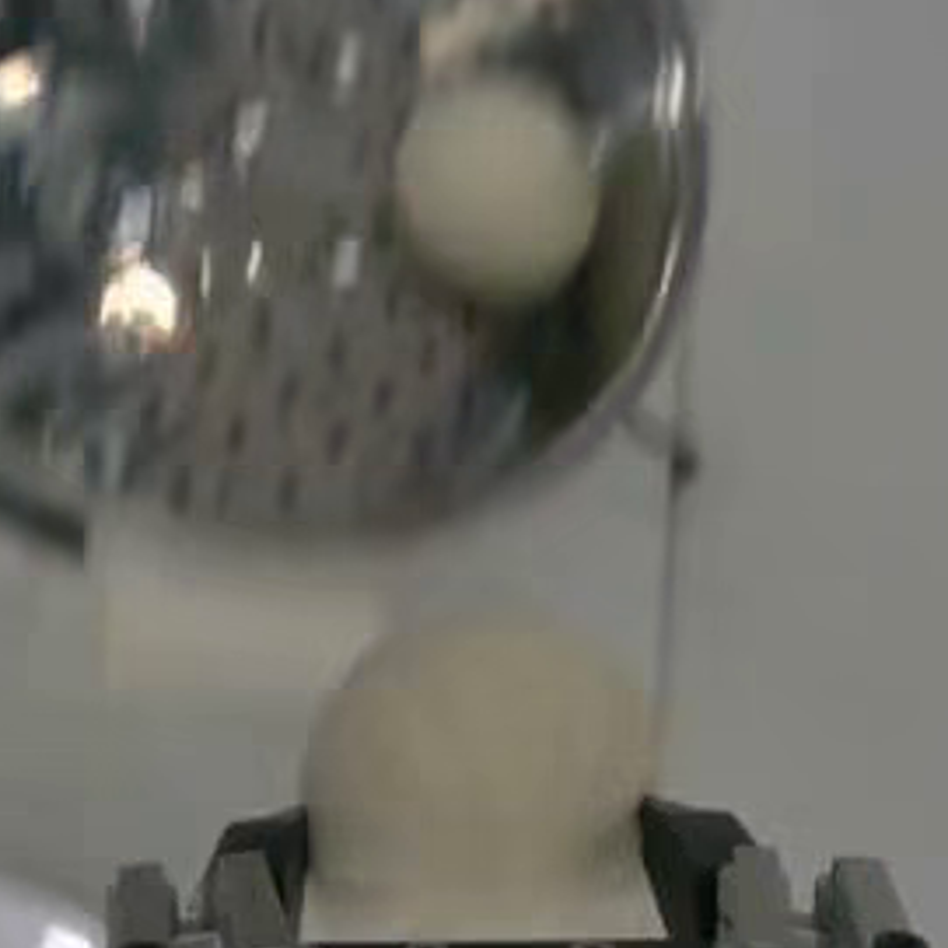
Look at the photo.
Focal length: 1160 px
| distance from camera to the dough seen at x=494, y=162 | 37.1 cm |
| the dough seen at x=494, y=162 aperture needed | 6.5 cm |
